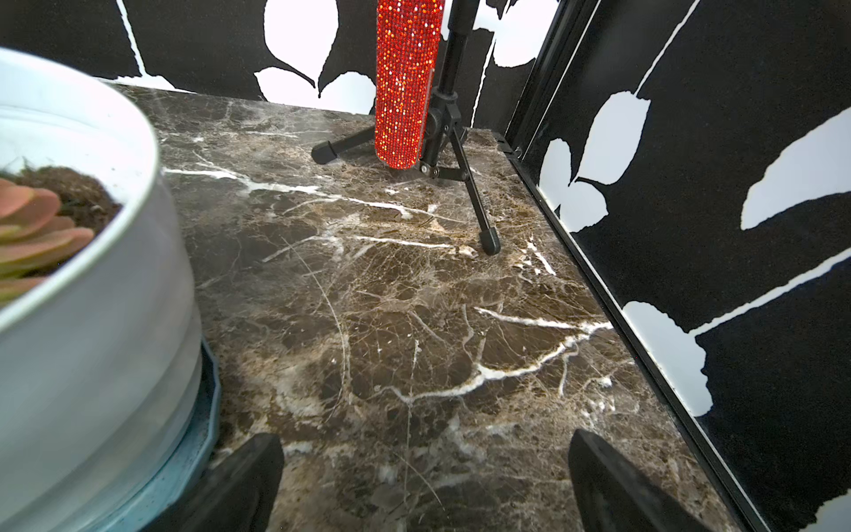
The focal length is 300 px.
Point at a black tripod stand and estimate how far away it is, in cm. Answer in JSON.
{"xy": [444, 130], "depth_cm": 25.8}
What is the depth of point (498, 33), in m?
0.364
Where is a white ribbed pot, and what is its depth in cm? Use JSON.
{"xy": [99, 335], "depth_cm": 6.4}
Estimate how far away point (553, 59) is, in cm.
38.8
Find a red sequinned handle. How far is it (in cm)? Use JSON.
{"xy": [409, 19], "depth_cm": 16.4}
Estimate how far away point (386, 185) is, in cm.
29.0
